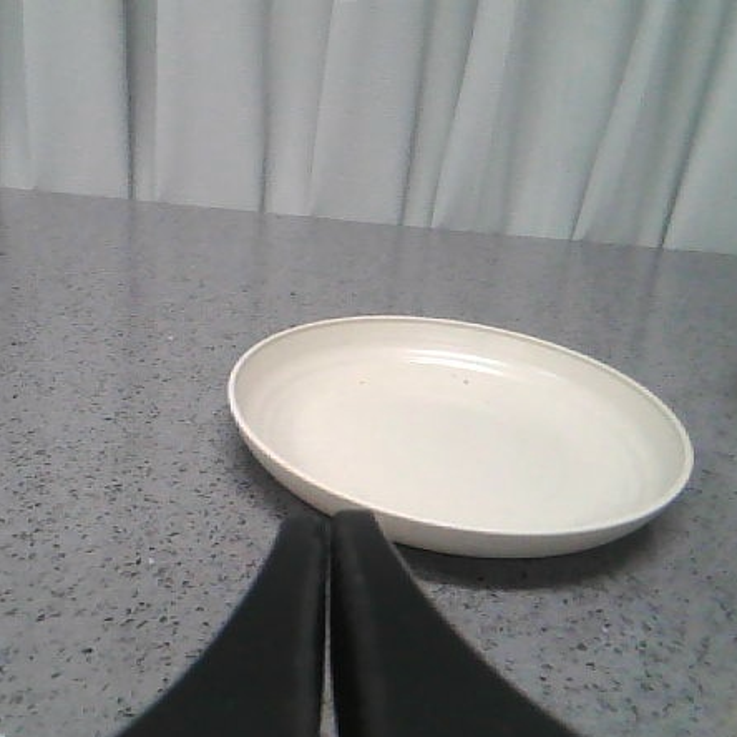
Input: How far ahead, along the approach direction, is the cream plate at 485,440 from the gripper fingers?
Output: 23.4 centimetres
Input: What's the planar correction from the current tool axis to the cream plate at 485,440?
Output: Right by 7.8 centimetres and down by 9.9 centimetres
